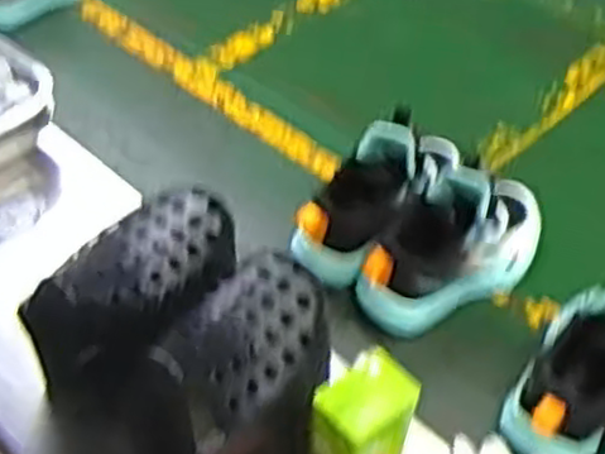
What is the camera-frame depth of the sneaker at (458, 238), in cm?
74.4
